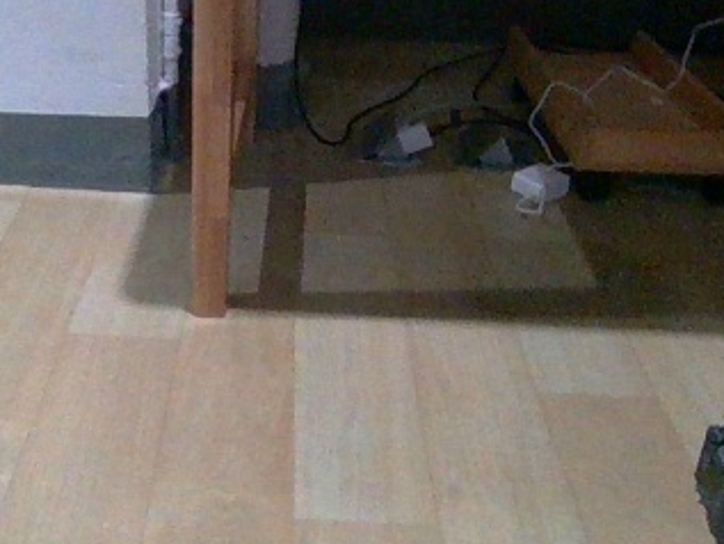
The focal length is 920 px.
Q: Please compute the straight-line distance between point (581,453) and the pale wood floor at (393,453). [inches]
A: Close to 6.9 in.
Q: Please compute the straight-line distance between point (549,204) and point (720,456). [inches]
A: Close to 47.3 in.
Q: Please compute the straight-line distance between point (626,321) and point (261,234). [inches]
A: Close to 17.3 in.
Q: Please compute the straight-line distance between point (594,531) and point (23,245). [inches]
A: Close to 28.1 in.
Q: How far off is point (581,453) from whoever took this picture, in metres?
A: Around 0.872 m.
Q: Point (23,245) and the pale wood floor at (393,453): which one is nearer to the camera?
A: The pale wood floor at (393,453) is in front.
